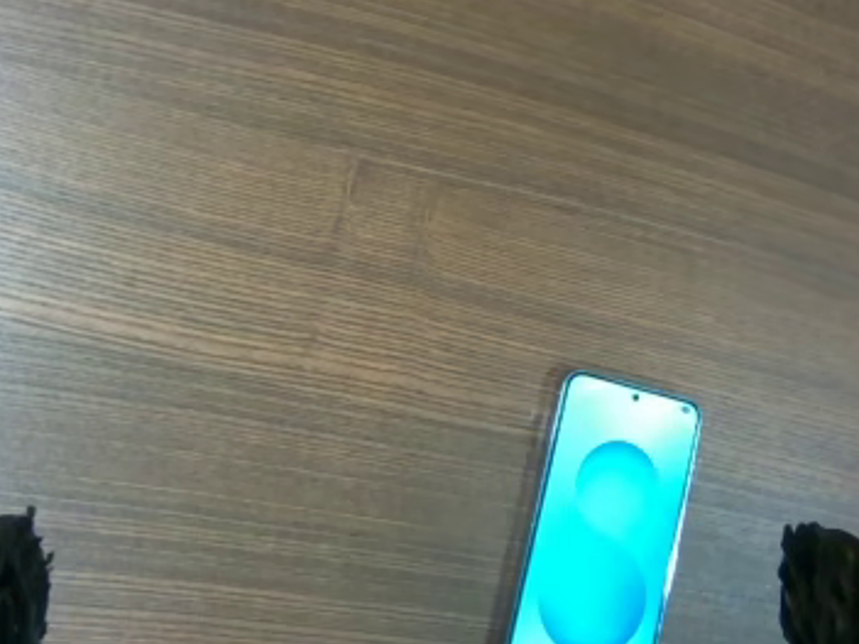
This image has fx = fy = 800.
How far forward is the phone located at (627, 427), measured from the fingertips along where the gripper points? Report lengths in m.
approx. 0.224 meters
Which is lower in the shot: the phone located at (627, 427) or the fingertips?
the fingertips
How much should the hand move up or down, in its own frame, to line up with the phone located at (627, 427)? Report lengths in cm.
down 14.4 centimeters
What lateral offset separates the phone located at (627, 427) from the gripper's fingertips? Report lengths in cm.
right 9.0 centimeters
